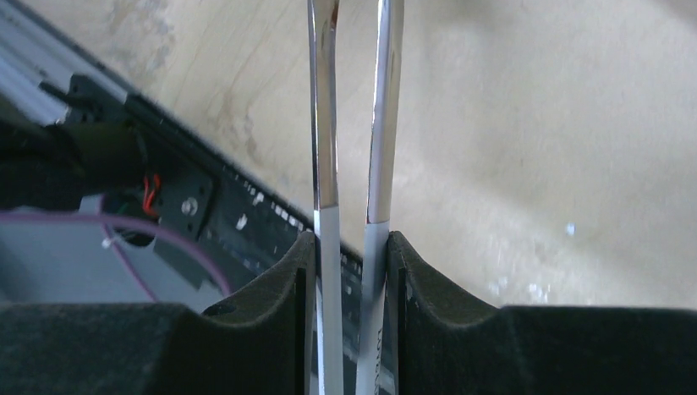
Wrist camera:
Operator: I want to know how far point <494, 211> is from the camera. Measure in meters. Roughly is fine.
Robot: 0.22 m.
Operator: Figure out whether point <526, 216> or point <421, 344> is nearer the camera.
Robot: Point <421, 344>.
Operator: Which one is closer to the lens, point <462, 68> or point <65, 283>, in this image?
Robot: Point <462, 68>.
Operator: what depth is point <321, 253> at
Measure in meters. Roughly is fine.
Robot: 0.13 m.
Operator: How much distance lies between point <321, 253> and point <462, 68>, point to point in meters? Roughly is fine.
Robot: 0.15 m.
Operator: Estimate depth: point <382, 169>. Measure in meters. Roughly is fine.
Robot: 0.13 m.
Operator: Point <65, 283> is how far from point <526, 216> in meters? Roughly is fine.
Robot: 0.53 m.
